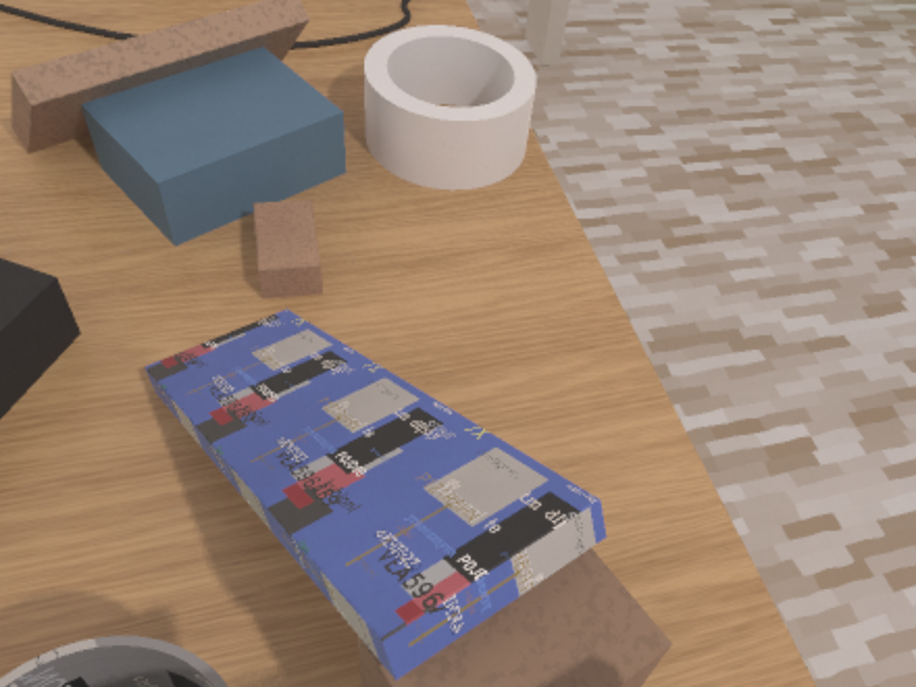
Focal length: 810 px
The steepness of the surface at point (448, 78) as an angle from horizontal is 90 deg.
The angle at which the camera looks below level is 49 deg.
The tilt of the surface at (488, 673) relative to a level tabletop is 0 deg.
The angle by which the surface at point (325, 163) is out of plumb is 0 deg.
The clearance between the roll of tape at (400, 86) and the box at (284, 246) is 2.7 inches.
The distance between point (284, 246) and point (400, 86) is 6.4 inches.
